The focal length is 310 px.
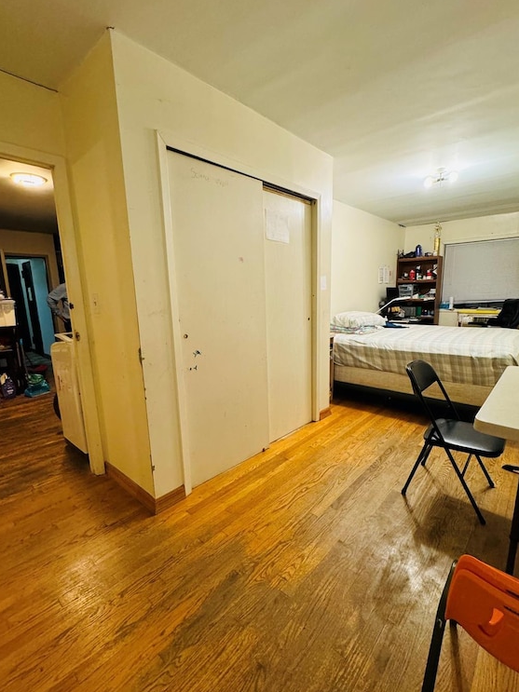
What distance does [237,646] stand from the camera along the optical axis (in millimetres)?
1099

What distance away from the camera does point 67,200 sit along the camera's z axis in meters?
1.97

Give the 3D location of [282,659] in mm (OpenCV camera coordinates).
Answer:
(82, 1096, 1048)

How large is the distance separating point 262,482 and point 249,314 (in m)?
1.16

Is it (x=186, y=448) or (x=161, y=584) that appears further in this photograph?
(x=186, y=448)

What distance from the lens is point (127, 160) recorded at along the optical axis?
1.56 m

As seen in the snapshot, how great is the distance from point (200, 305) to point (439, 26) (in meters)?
1.79

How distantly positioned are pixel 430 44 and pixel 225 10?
103 centimetres

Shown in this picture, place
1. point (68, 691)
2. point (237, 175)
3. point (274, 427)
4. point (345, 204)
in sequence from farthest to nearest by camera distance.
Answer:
point (345, 204), point (274, 427), point (237, 175), point (68, 691)

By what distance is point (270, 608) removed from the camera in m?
1.23

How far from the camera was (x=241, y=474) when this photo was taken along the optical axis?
2.16 metres

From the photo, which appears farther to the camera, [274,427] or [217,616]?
[274,427]

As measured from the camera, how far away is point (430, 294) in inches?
206

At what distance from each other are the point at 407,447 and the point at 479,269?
14.4ft

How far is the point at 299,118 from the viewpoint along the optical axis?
2.22 meters

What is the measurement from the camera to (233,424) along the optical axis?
2.21 m

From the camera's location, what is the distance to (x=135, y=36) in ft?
5.04

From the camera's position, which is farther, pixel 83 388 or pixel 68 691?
pixel 83 388

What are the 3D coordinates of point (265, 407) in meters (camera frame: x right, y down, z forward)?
(0.05, 0.49, 2.42)

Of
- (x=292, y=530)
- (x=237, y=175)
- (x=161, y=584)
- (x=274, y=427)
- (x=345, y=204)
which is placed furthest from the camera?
(x=345, y=204)

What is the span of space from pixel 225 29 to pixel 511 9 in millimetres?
1281

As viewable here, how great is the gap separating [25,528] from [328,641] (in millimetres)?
1670

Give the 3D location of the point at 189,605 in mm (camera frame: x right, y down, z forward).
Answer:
(-287, 1077, 1258)
